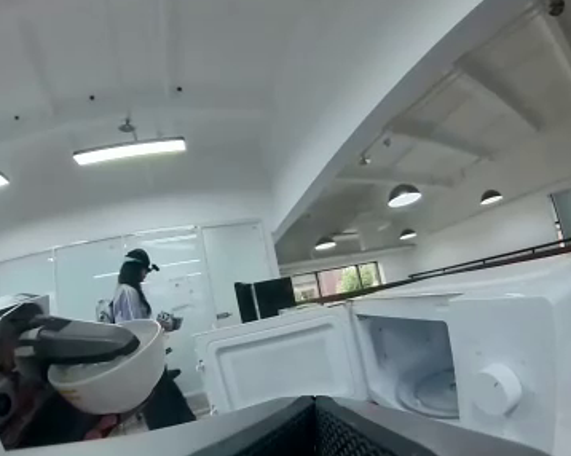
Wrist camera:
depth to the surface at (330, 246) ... 521.4 cm
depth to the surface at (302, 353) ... 46.6 cm
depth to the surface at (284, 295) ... 203.0 cm
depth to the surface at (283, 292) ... 203.5 cm
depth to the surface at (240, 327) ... 48.0 cm
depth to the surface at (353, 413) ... 7.4 cm
